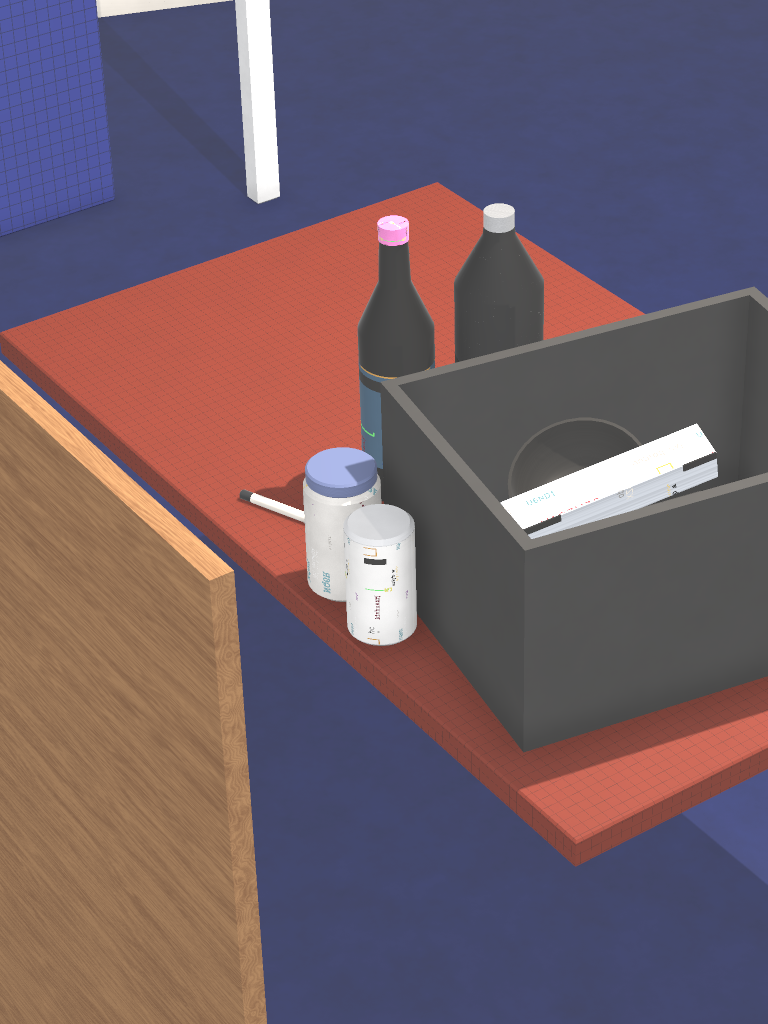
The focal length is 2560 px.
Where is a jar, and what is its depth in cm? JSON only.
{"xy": [328, 510], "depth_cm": 239.4}
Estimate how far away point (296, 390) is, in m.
2.779
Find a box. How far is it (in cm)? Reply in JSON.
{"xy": [617, 484], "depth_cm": 230.8}
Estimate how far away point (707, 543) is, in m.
2.228
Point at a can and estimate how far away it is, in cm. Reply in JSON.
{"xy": [380, 574], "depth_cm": 234.9}
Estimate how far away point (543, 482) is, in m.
2.410
